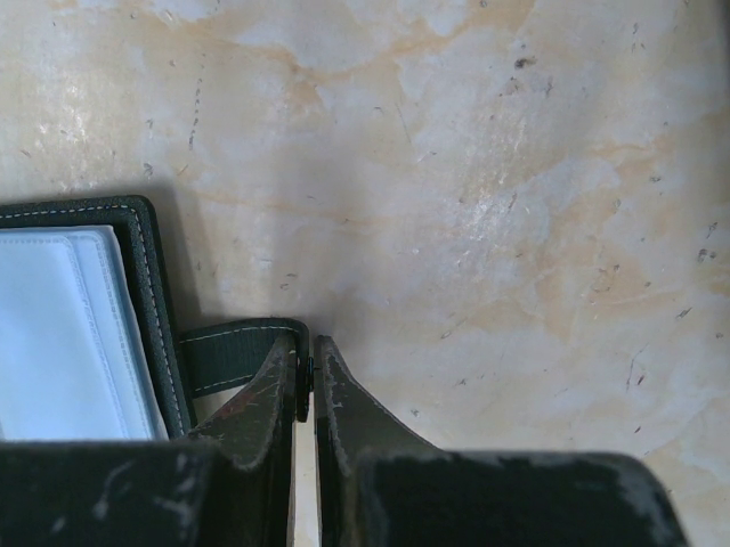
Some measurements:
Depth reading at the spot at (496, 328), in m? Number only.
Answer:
0.149
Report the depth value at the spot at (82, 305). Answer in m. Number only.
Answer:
0.126
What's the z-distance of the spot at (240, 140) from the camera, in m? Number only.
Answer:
0.128
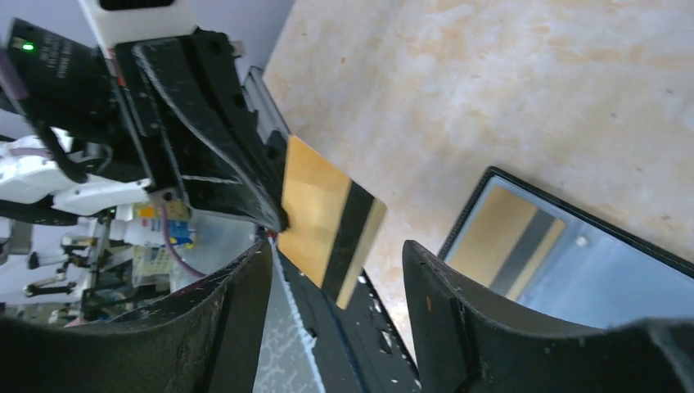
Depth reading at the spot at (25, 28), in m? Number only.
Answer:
0.217
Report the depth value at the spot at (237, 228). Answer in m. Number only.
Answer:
0.615
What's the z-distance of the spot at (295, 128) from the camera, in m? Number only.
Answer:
0.513
